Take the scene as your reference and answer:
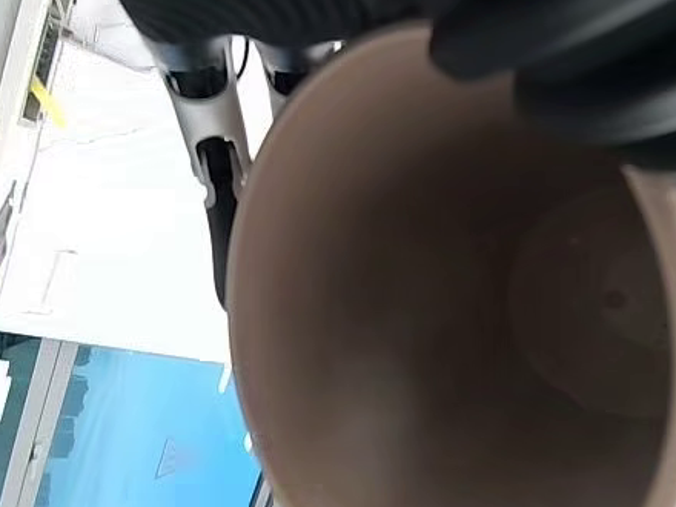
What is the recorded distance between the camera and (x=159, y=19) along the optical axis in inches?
4.05

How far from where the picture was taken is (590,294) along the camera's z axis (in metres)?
0.128

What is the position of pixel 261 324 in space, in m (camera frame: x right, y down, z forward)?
(-0.019, 0.018, 0.118)

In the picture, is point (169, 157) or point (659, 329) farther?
point (169, 157)

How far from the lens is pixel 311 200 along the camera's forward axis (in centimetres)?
11.8

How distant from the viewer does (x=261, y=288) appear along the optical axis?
4.68 inches

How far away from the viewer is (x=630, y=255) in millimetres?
120

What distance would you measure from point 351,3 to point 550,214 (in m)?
0.082

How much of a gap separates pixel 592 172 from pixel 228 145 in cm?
9.8

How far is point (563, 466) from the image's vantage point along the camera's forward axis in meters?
0.115

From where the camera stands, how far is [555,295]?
135 millimetres

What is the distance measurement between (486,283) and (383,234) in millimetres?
38

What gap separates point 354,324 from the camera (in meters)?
0.130

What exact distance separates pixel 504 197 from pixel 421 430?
68 mm

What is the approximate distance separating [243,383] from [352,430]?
0.101 ft

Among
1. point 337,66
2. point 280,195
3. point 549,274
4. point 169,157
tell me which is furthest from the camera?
point 169,157

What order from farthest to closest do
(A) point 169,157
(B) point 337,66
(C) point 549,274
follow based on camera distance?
(A) point 169,157 > (C) point 549,274 > (B) point 337,66

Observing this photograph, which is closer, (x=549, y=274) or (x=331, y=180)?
(x=331, y=180)

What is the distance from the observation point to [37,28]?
47.70 inches

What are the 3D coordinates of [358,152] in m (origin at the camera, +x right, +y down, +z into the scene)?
(0.005, -0.023, 0.112)

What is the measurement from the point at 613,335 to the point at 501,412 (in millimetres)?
39

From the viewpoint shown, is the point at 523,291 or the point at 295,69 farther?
the point at 523,291

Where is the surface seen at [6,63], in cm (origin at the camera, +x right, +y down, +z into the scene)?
(-73.2, -41.8, 117.6)
